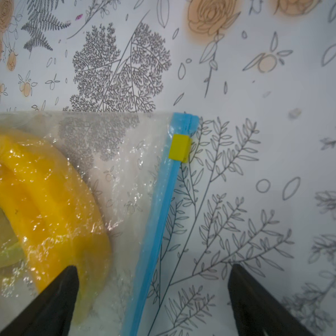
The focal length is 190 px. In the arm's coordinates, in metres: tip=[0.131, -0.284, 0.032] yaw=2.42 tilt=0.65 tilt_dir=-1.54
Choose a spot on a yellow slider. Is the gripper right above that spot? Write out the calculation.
Yellow slider: at (180, 148)
Where the gripper would land: (169, 252)
Error right in the picture ≈ 0.010 m
Error up in the picture ≈ 0.060 m
Picture right, in the arm's axes = (cos(yaw), sin(yaw)) = (cos(2.42), sin(2.42)) = (-0.751, 0.661)
Picture up, in the arm's axes = (-sin(yaw), cos(yaw)) = (-0.661, -0.751)
Move = error right · picture right + error up · picture up = 0.010 · (-0.751, 0.661) + 0.060 · (-0.661, -0.751) = (-0.047, -0.038) m
Goal = tip + move = (0.131, -0.284) + (-0.047, -0.038) = (0.084, -0.322) m
Distance to move = √((-0.047)² + (-0.038)²) = 0.060 m
Lined up (within 0.02 m)? 0.060 ≥ 0.02, so no
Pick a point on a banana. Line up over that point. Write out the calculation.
Banana: at (41, 189)
Where the gripper would land: (169, 252)
Error right in the picture ≈ -0.073 m
Error up in the picture ≈ 0.037 m
Picture right, in the arm's axes = (cos(yaw), sin(yaw)) = (cos(2.42), sin(2.42)) = (-0.751, 0.661)
Picture up, in the arm's axes = (-sin(yaw), cos(yaw)) = (-0.661, -0.751)
Move = error right · picture right + error up · picture up = -0.073 · (-0.751, 0.661) + 0.037 · (-0.661, -0.751) = (0.030, -0.076) m
Goal = tip + move = (0.131, -0.284) + (0.030, -0.076) = (0.161, -0.360) m
Distance to move = √(0.030² + (-0.076)²) = 0.082 m
Lined up to begin with (within 0.02 m)? 0.082 ≥ 0.02, so no
